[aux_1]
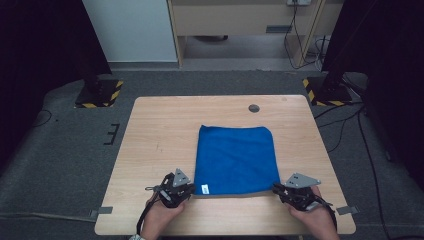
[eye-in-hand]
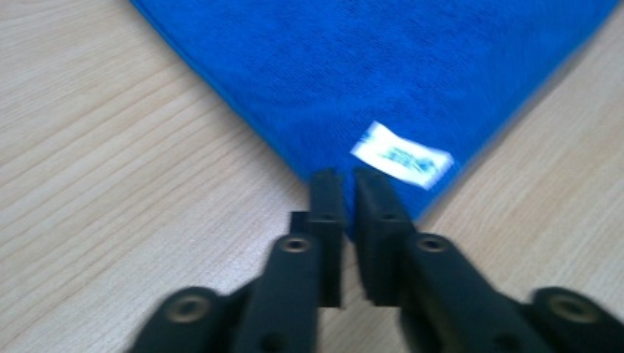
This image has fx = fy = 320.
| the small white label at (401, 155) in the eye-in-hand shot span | 3.7 centimetres. |
